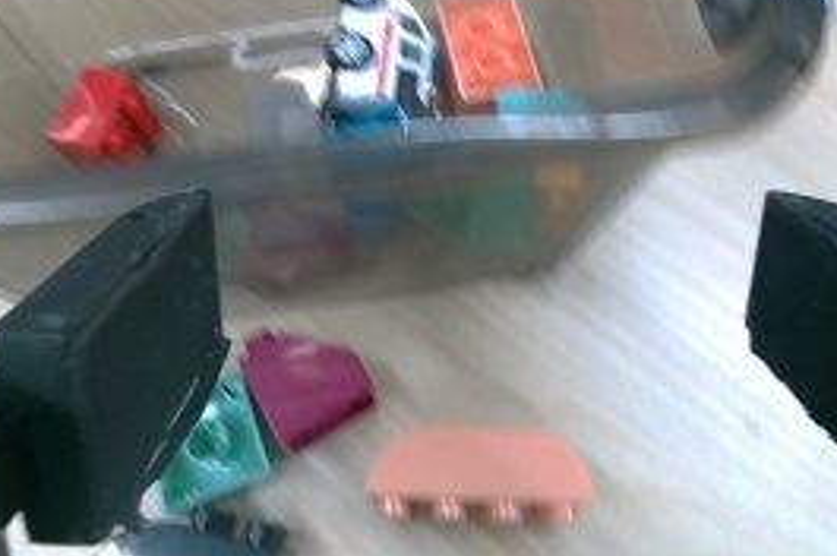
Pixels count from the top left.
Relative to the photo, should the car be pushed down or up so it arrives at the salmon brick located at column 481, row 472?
down

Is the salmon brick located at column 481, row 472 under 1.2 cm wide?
no

